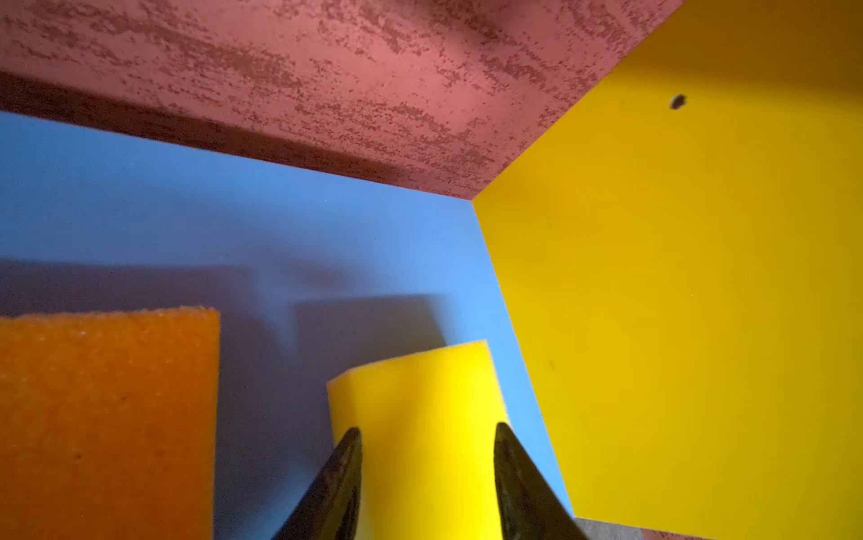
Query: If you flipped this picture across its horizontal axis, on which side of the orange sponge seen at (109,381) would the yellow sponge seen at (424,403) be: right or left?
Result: right
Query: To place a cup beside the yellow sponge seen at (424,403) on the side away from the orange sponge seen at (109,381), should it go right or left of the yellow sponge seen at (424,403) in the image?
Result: right
